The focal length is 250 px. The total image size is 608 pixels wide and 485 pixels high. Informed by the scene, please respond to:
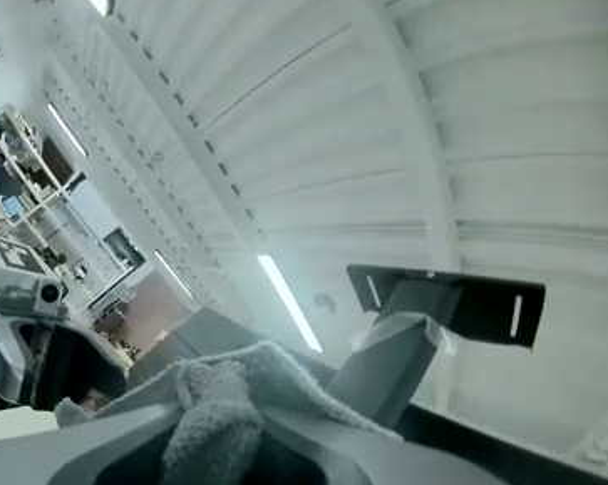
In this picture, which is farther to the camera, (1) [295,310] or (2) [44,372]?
(1) [295,310]

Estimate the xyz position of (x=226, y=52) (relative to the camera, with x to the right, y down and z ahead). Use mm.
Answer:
(-417, -1280, 1464)

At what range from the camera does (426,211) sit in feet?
4.319

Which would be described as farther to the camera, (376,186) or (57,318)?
(376,186)

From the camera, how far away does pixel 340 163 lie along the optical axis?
63.55 inches

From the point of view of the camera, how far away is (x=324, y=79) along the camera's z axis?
132.3 cm

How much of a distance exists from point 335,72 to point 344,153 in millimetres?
454

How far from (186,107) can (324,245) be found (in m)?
1.702

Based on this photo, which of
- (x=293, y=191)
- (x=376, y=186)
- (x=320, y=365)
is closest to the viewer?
(x=320, y=365)

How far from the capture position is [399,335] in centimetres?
25.5

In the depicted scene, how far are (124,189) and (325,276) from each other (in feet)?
13.623

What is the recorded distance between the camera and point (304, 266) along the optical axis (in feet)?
8.234

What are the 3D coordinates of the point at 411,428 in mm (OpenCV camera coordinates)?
(144, 214, 265)

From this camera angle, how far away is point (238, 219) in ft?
8.008

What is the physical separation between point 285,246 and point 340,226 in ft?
2.383

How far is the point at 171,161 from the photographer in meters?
2.708

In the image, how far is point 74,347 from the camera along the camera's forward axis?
144 mm
